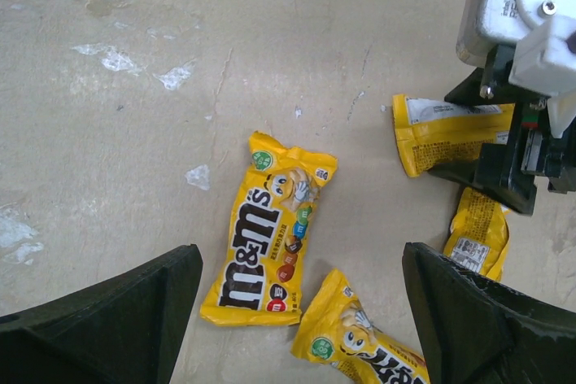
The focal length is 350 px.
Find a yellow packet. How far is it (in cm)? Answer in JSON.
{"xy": [254, 294], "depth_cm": 22.4}
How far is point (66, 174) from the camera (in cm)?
21.3
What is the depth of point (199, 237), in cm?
23.4
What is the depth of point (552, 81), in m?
0.126
